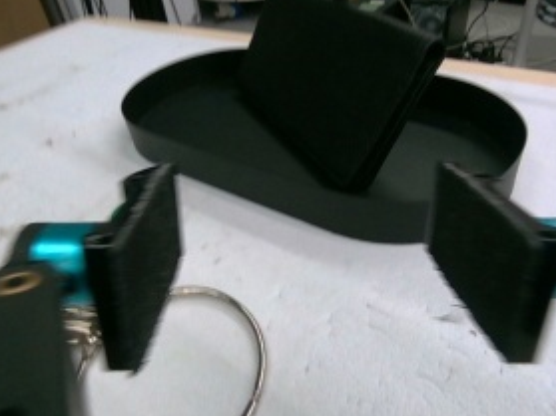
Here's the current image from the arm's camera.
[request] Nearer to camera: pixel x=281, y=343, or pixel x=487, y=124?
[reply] pixel x=281, y=343
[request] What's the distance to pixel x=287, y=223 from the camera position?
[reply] 9.9 inches
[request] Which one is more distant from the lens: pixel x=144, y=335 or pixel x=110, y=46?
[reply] pixel x=110, y=46
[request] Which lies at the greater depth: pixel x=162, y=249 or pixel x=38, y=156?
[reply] pixel x=38, y=156
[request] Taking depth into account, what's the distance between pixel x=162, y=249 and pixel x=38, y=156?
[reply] 12.1 inches
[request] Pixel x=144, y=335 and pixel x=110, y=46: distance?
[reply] 22.0 inches
